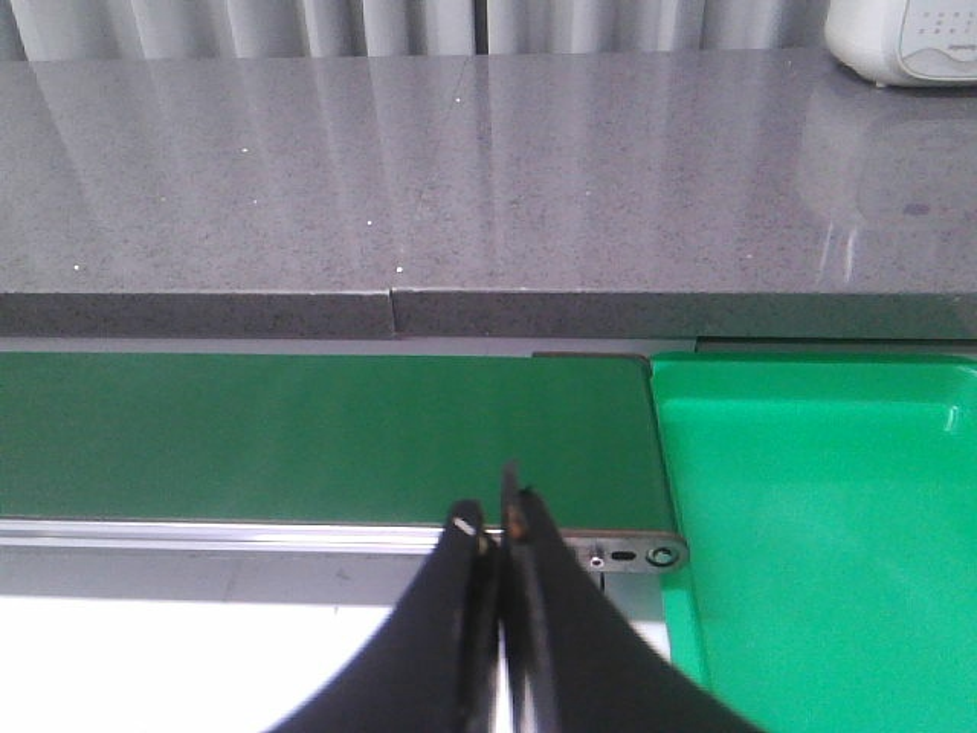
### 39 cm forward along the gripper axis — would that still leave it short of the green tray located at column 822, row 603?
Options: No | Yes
No

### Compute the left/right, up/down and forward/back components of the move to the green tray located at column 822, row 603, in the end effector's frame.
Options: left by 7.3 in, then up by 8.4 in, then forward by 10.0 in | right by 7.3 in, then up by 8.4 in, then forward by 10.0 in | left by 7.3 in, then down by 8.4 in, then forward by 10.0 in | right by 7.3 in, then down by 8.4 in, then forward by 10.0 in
right by 7.3 in, then down by 8.4 in, then forward by 10.0 in

